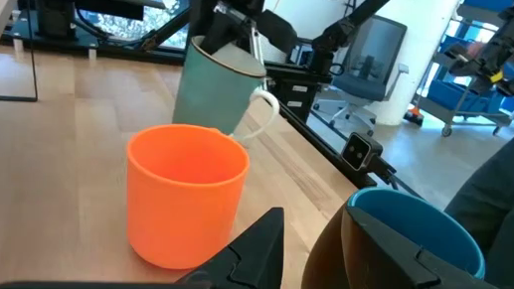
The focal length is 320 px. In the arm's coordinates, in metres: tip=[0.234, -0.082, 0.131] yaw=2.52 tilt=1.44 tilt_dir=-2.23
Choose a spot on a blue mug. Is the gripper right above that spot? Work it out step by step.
Blue mug: at (428, 222)
Spot straight below the gripper: below the picture
Error right in the picture ≈ 0.109 m
Error up in the picture ≈ 0.095 m
Picture right, in the arm's axes = (cos(yaw), sin(yaw)) = (cos(2.52), sin(2.52)) = (-0.813, 0.582)
Picture up, in the arm's axes = (-sin(yaw), cos(yaw)) = (-0.582, -0.813)
Move = error right · picture right + error up · picture up = 0.109 · (-0.813, 0.582) + 0.095 · (-0.582, -0.813) = (-0.144, -0.014) m
New position = tip + move = (0.234, -0.082) + (-0.144, -0.014) = (0.090, -0.096) m
Distance to move = √((-0.144)² + (-0.014)²) = 0.145 m
Lined up (within 0.02 m)? 0.145 ≥ 0.02, so no
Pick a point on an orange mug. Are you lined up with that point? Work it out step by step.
Orange mug: at (183, 197)
Spot straight below the gripper: below the picture
Error right in the picture ≈ -0.060 m
Error up in the picture ≈ 0.086 m
Picture right, in the arm's axes = (cos(yaw), sin(yaw)) = (cos(2.52), sin(2.52)) = (-0.813, 0.582)
Picture up, in the arm's axes = (-sin(yaw), cos(yaw)) = (-0.582, -0.813)
Move = error right · picture right + error up · picture up = -0.060 · (-0.813, 0.582) + 0.086 · (-0.582, -0.813) = (-0.001, -0.105) m
New position = tip + move = (0.234, -0.082) + (-0.001, -0.105) = (0.233, -0.187) m
Distance to move = √((-0.001)² + (-0.105)²) = 0.105 m
Lined up (within 0.02 m)? 0.105 ≥ 0.02, so no
